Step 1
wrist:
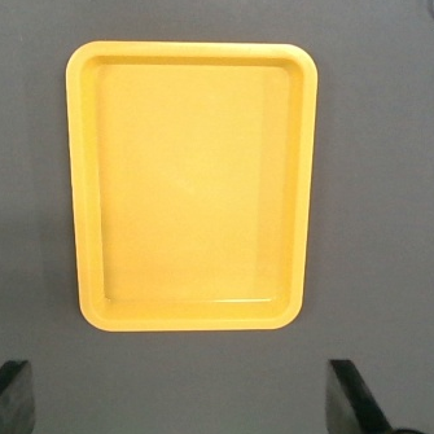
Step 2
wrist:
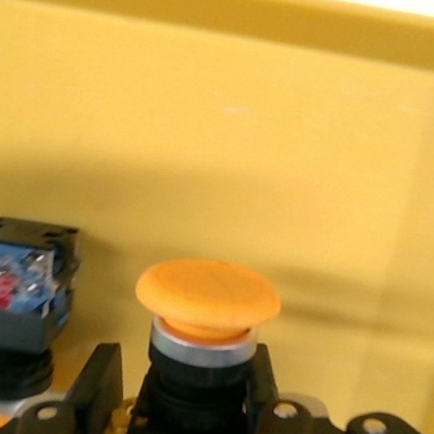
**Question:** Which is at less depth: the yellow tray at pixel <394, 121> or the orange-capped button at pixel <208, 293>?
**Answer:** orange-capped button

